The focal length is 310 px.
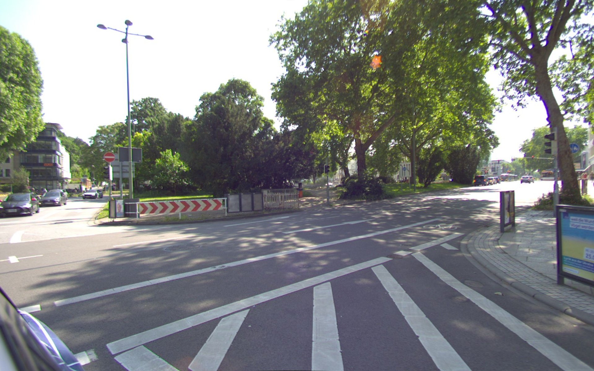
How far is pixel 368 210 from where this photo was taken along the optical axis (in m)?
16.0

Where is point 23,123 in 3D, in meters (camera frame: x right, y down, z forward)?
(-46.90, -10.33, 53.88)

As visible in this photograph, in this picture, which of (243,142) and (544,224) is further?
(243,142)

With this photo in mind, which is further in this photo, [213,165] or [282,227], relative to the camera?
[213,165]

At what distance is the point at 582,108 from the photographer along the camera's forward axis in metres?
18.0

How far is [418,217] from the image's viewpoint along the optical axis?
1242 cm

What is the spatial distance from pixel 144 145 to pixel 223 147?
23430 millimetres

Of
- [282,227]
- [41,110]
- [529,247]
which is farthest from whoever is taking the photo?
[41,110]

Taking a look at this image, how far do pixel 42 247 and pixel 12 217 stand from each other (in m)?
16.6

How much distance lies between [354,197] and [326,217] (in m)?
12.7

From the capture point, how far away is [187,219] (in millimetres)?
14522

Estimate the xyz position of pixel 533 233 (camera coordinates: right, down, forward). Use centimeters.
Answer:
(627, 123, 801)

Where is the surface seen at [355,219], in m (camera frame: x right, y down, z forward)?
(2.52, 1.36, 12.38)

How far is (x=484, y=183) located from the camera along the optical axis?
55.3 m

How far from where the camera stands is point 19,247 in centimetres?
830

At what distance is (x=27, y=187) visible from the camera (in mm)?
67942

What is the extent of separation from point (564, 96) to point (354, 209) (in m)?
14.0

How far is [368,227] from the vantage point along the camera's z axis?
10.1 metres

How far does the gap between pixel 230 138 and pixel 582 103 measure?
2371 centimetres

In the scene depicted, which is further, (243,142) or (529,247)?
(243,142)

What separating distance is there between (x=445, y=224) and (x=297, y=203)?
9397 millimetres

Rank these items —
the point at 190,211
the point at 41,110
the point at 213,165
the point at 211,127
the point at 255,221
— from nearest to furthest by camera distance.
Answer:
the point at 255,221 → the point at 190,211 → the point at 213,165 → the point at 211,127 → the point at 41,110

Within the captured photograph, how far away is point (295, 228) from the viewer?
396 inches
